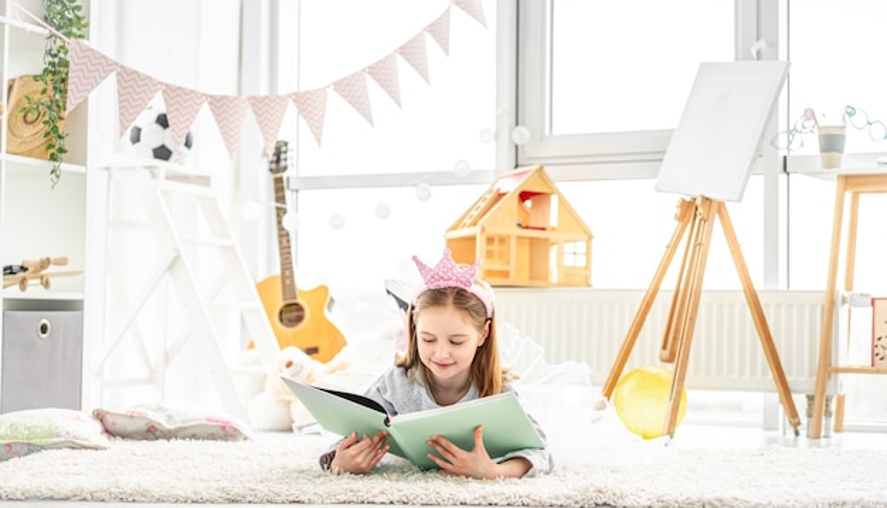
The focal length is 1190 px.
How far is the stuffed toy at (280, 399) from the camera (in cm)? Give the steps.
Edges: (251, 427), (348, 360)
Actual size ≈ 36.3 cm
Size in the image = √((348 − 251)² + (427 − 360)²) = 118 px
Depth = focal length × actual size ÷ size in the image = 1190 × 36.3 ÷ 118 = 366.1 cm
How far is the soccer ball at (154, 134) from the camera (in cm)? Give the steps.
Edges: (134, 121), (183, 161)
Actual size ≈ 21.0 cm
Size in the image = √((183 − 134)² + (161 − 121)²) = 63 px
Depth = focal length × actual size ÷ size in the image = 1190 × 21.0 ÷ 63 = 396.7 cm
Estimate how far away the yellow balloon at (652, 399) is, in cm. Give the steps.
Edges: (612, 402), (688, 402)
Actual size ≈ 21.6 cm
Size in the image = 688 − 612 = 76 px
Depth = focal length × actual size ÷ size in the image = 1190 × 21.6 ÷ 76 = 338.2 cm
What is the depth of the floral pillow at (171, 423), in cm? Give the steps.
Edges: (97, 421), (239, 423)
Actual size ≈ 35.2 cm
Size in the image = √((239 − 97)² + (423 − 421)²) = 142 px
Depth = focal length × actual size ÷ size in the image = 1190 × 35.2 ÷ 142 = 295.0 cm
